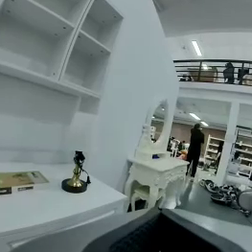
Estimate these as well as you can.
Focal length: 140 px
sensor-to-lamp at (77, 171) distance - 0.72 metres
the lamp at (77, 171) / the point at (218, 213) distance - 2.61 metres
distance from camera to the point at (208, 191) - 3.09 metres
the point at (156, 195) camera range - 1.44 metres
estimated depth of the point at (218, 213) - 1.96 metres
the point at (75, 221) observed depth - 0.51 metres
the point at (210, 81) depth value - 3.83 metres
